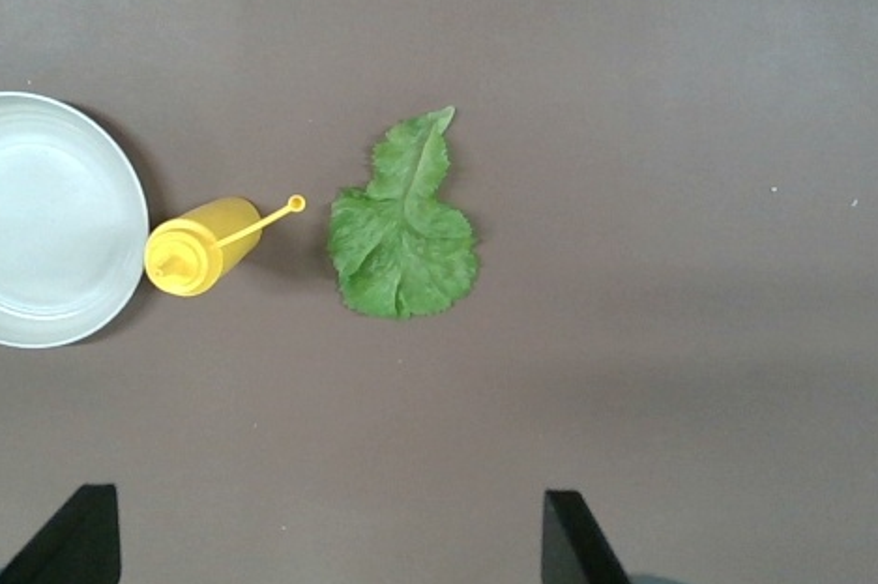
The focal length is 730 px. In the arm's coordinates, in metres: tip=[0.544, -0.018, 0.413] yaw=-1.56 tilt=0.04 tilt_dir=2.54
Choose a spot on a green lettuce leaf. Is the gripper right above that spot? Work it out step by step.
Green lettuce leaf: pixel (403, 248)
Going straight down, the gripper lands at: (378, 243)
Offset right in the picture ≈ 0.019 m
Offset up in the picture ≈ -0.004 m
Picture right, in the arm's axes = (cos(yaw), sin(yaw)) = (cos(-1.56), sin(-1.56)) = (0.011, -1.000)
Picture up, in the arm's axes = (-sin(yaw), cos(yaw)) = (1.000, 0.011)
Move = offset right * picture right + offset up * picture up = 0.019 * (0.011, -1.000) + (-0.004) * (1.000, 0.011) = (-0.004, -0.019) m
Target = tip + move = (0.544, -0.018) + (-0.004, -0.019) = (0.540, -0.037) m
Distance to move = sqrt((-0.004)^2 + (-0.019)^2) = 0.019 m
Lined up (within 0.02 m)? 0.019 < 0.02, so yes
